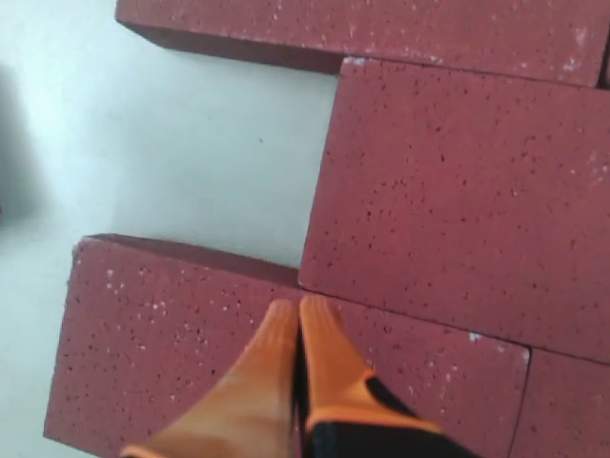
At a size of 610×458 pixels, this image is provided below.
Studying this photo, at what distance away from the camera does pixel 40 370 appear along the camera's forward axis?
0.32 meters

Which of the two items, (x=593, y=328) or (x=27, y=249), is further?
(x=27, y=249)

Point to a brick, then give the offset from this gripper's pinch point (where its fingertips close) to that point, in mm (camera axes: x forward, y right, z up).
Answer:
[182,334], offset (129, -63, -34)

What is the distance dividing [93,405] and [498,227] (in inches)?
9.13

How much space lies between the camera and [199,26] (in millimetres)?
245

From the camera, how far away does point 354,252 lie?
0.23 meters

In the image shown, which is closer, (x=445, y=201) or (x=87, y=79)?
(x=445, y=201)

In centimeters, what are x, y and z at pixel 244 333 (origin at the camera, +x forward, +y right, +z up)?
(24.2, -3.0, -6.4)

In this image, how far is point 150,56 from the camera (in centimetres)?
30.1

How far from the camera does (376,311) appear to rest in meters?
0.23

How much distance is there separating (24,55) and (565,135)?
13.01 inches

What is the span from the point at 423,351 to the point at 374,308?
0.098 ft

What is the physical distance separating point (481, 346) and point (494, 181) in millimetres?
76

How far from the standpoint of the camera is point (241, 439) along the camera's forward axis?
0.06 meters

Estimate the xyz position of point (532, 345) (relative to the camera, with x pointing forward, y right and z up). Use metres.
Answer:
(0.213, 0.103, -0.061)

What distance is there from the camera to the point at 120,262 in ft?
0.83

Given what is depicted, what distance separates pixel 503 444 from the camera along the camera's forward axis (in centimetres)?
21.6

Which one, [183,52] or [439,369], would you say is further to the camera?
[183,52]
